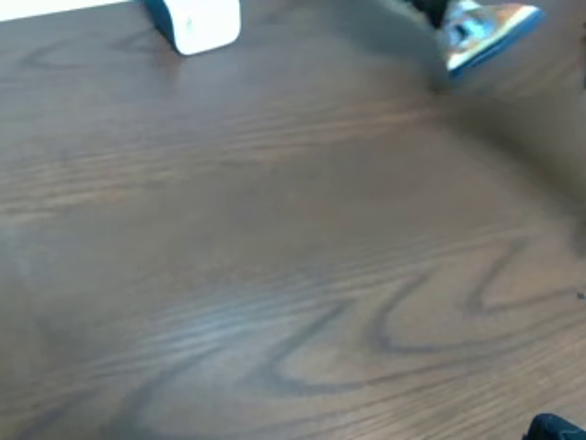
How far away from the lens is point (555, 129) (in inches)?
26.63

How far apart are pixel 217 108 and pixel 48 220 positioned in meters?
0.226

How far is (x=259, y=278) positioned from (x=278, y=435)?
135 mm

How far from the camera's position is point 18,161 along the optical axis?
538 mm

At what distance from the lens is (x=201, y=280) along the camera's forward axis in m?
0.476

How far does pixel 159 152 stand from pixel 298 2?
1.149 feet

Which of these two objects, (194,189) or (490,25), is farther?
(490,25)

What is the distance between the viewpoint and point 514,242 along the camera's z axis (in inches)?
21.78

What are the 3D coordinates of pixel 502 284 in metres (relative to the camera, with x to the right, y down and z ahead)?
(0.182, 0.057, 0.518)

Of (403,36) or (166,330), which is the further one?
(403,36)

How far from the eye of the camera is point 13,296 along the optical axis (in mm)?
440

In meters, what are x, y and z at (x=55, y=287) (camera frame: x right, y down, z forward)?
(-0.196, 0.056, 0.452)

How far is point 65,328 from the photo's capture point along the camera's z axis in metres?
0.429

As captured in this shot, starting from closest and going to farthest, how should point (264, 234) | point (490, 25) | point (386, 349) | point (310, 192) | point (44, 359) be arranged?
point (44, 359)
point (386, 349)
point (264, 234)
point (310, 192)
point (490, 25)

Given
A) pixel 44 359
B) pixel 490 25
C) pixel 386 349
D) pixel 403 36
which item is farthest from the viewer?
pixel 403 36

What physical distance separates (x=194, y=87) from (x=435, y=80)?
0.954 feet

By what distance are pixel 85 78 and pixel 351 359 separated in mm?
432

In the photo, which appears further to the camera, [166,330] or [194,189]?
[194,189]

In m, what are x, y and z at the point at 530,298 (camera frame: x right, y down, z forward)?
(0.204, 0.069, 0.512)

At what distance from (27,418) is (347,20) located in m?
0.623

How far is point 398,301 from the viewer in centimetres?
49.1

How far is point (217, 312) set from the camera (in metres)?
0.459

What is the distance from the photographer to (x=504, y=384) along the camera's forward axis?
45.3 cm
